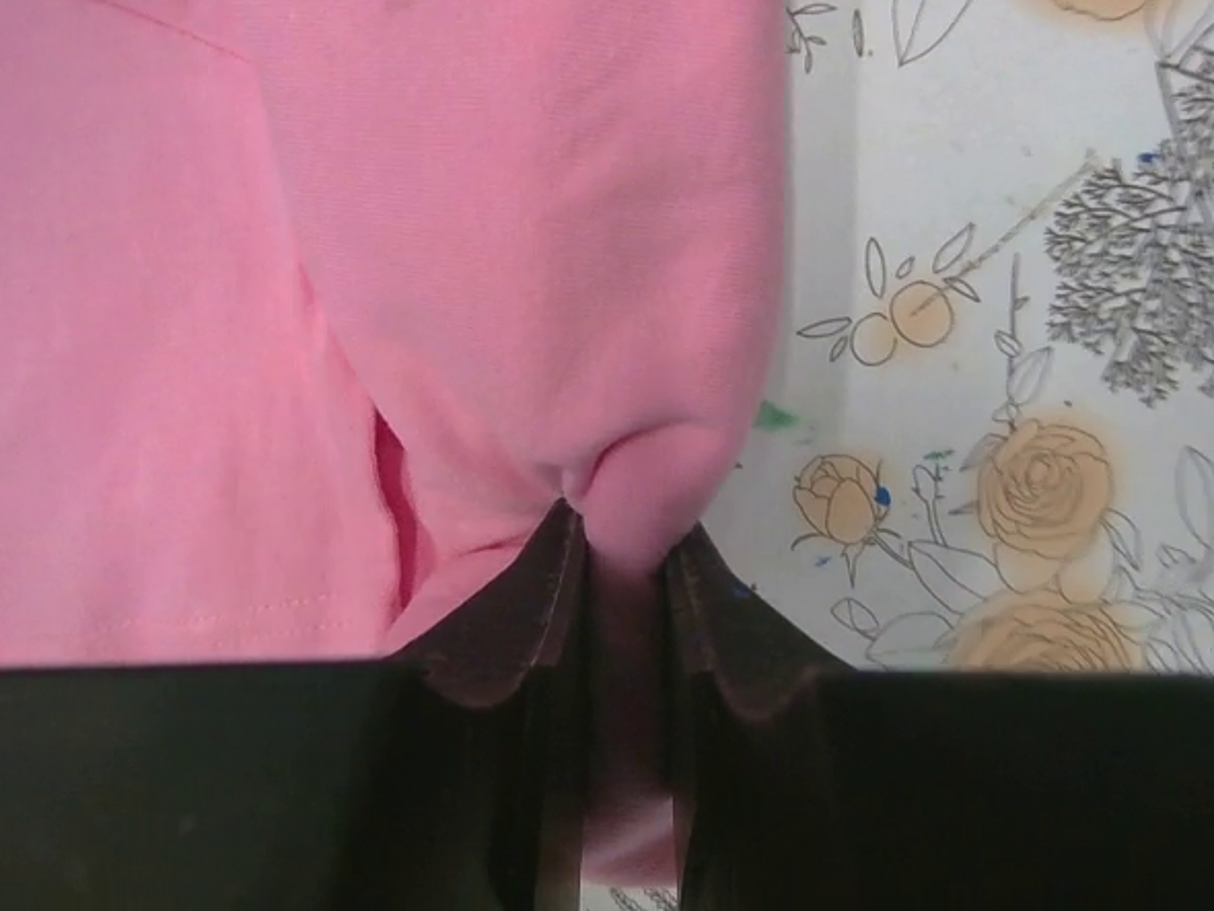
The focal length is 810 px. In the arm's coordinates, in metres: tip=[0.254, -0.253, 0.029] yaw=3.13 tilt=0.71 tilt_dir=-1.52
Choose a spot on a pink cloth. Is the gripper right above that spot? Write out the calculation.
Pink cloth: pixel (443, 181)
Going straight down, the gripper lands at: (628, 522)
Offset right in the image ≈ -0.027 m
Offset up in the image ≈ 0.059 m
Image right, in the arm's axes = (cos(yaw), sin(yaw)) = (cos(3.13), sin(3.13)) = (-1.000, 0.012)
Image up, in the arm's axes = (-sin(yaw), cos(yaw)) = (-0.012, -1.000)
Move = offset right × image right + offset up × image up = -0.027 × (-1.000, 0.012) + 0.059 × (-0.012, -1.000) = (0.026, -0.059) m
Target = tip + move = (0.254, -0.253) + (0.026, -0.059) = (0.280, -0.312) m
Length of the move = √(0.026² + (-0.059)²) = 0.064 m
Lined up (within 0.02 m)? 0.064 ≥ 0.02, so no
